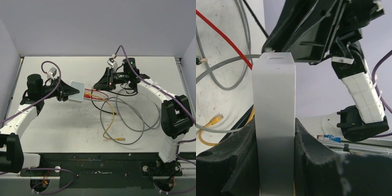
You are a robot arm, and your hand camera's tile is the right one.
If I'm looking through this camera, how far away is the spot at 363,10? 28.6 centimetres
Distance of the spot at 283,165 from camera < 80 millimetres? no
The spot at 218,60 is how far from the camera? 44.5 centimetres
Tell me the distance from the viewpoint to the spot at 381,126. 45.9 centimetres
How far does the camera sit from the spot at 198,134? 38.7 centimetres
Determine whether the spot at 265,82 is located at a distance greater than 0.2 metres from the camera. no
